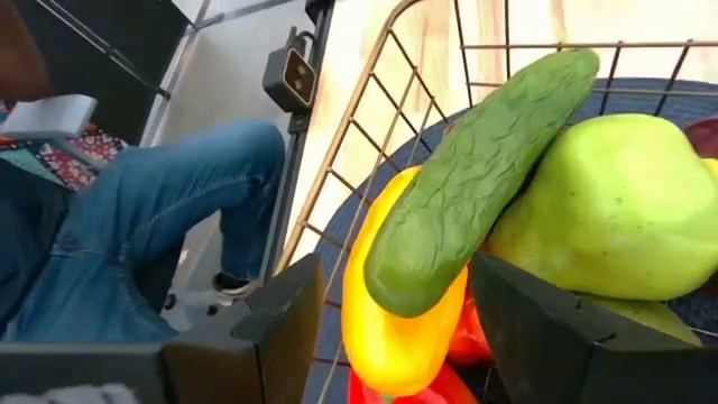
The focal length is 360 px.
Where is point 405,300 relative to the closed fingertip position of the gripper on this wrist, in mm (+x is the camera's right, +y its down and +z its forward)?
(4, 13, 9)

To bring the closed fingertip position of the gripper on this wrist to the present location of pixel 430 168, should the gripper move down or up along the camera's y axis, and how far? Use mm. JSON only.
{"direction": "up", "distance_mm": 32}

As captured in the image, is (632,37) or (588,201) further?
(632,37)

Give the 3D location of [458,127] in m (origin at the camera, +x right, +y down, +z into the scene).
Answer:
(0.040, -0.031, 0.147)

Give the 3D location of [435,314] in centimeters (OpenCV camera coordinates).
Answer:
(3.0, 4.3, 14.3)

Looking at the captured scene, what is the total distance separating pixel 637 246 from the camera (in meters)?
0.120

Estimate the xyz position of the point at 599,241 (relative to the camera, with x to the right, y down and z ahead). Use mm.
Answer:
(85, 13, 127)

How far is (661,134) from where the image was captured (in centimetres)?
13.2

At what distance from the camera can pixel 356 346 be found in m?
0.141

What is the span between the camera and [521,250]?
156mm

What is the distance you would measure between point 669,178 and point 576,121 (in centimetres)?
15.1

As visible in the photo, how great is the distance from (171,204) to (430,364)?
1.832 feet

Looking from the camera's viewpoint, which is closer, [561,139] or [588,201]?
[588,201]

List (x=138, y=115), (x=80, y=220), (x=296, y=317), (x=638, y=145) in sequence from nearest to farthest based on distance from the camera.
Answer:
(x=296, y=317), (x=638, y=145), (x=80, y=220), (x=138, y=115)

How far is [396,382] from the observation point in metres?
0.135

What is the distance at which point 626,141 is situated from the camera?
0.438ft

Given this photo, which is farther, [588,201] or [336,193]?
[336,193]

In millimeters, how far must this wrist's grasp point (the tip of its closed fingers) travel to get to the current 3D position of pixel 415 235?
16

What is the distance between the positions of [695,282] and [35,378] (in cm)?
17.0

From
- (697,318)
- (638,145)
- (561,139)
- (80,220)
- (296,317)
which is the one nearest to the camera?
(296,317)

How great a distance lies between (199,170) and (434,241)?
0.564 m

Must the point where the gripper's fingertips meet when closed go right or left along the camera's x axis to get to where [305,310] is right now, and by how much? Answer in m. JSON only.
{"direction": "left", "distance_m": 0.023}

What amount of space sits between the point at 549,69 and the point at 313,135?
23.4 cm

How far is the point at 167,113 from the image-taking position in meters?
2.020

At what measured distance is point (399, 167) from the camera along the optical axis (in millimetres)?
299

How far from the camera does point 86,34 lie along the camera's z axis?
172.6 cm

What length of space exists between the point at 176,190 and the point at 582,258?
1.940 feet
